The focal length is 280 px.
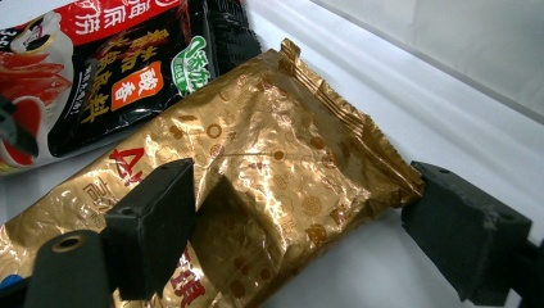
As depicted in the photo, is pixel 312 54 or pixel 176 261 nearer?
pixel 176 261

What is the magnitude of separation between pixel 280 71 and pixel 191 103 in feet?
0.12

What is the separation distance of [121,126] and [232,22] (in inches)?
3.38

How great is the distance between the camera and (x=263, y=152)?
82mm

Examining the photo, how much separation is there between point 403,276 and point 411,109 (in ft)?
0.23

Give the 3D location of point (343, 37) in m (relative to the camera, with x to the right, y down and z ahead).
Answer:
(0.040, -0.065, 0.155)

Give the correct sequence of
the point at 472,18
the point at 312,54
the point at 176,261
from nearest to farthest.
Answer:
the point at 176,261, the point at 472,18, the point at 312,54

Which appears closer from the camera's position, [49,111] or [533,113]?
[533,113]

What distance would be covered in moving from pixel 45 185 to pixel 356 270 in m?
0.19

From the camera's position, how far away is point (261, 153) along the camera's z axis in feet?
0.27

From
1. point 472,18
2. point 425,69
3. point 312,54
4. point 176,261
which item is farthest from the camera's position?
point 312,54

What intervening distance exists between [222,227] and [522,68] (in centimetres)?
11.3

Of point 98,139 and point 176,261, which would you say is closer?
point 176,261

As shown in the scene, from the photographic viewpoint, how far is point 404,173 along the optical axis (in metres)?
0.08

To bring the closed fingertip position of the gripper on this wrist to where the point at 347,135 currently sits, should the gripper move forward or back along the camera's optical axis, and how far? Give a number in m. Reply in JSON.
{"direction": "back", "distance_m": 0.027}

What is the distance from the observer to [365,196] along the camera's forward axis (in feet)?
0.23

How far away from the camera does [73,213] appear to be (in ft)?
0.33

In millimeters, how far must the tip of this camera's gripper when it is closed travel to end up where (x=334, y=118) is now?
31

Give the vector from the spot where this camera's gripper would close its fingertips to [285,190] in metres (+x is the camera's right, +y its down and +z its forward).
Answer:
(-0.005, 0.003, -0.036)

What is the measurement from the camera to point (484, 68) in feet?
0.35

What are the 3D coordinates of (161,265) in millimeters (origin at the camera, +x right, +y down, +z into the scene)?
(-26, 26, 65)

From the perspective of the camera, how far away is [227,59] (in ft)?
0.46

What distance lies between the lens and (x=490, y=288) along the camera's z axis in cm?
6.2

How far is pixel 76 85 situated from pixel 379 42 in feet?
0.58

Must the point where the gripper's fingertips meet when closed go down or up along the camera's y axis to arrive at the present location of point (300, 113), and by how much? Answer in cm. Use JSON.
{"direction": "up", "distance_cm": 1.9}

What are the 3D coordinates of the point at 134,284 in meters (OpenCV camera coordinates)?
(-0.029, 0.027, 0.058)

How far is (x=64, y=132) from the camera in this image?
0.472ft
